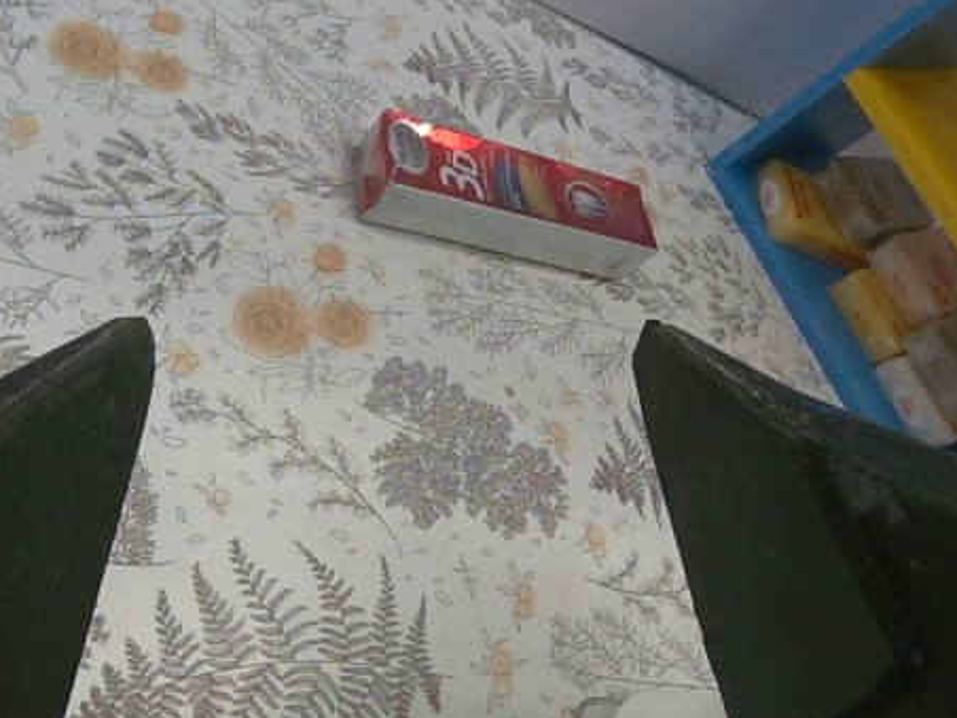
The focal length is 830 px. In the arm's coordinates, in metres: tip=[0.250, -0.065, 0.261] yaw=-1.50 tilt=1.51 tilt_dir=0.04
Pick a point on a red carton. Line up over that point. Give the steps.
Red carton: at (515, 198)
Spot straight below the gripper: (89, 604)
Offset right in the image ≈ 0.188 m
Offset up in the image ≈ 0.243 m
Image right, in the arm's axes = (cos(yaw), sin(yaw)) = (cos(-1.50), sin(-1.50)) = (0.071, -0.997)
Image up, in the arm's axes = (-sin(yaw), cos(yaw)) = (0.997, 0.071)
Move = offset right × image right + offset up × image up = 0.188 × (0.071, -0.997) + 0.243 × (0.997, 0.071) = (0.256, -0.170) m
Goal = tip + move = (0.250, -0.065) + (0.256, -0.170) = (0.506, -0.235) m
Distance to move = √(0.256² + (-0.170)²) = 0.307 m
Lined up to begin with (within 0.02 m)? 0.307 ≥ 0.02, so no
